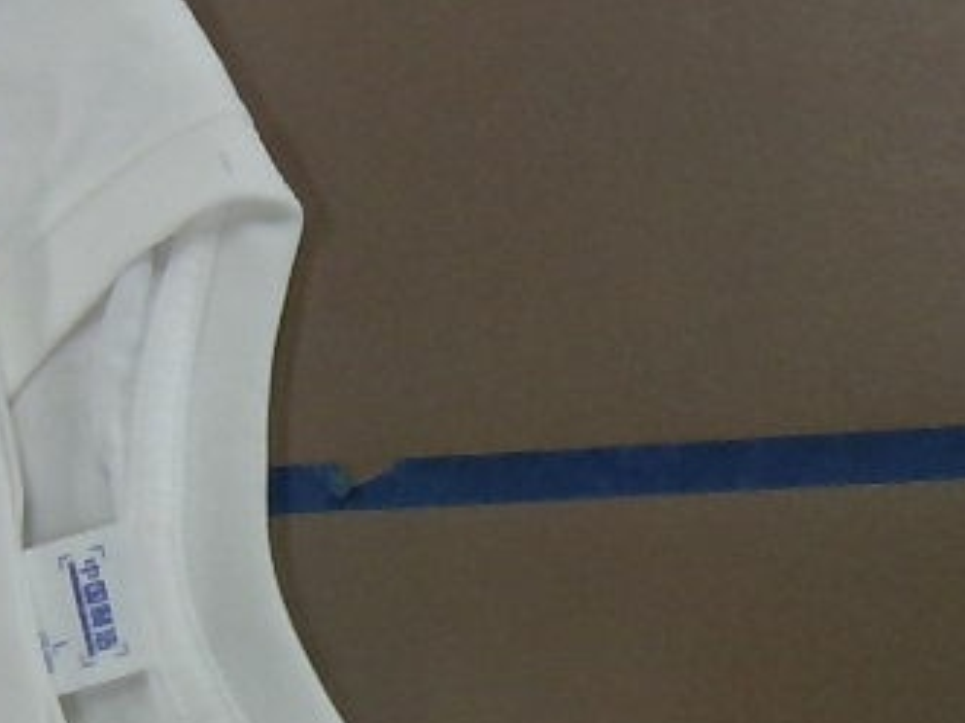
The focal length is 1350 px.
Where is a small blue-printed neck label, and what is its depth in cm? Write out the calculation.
Pixel: (88, 613)
Edge pixels: (68, 538), (102, 680)
Apparent size = √((102 - 68)² + (680 - 538)²) = 146 px
Real size ≈ 3.0 cm
Depth = focal length × real size / apparent size = 1350 × 3.0 / 146 = 27.7 cm
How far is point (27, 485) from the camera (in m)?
0.279
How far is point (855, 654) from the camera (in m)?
0.245
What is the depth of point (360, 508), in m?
0.268
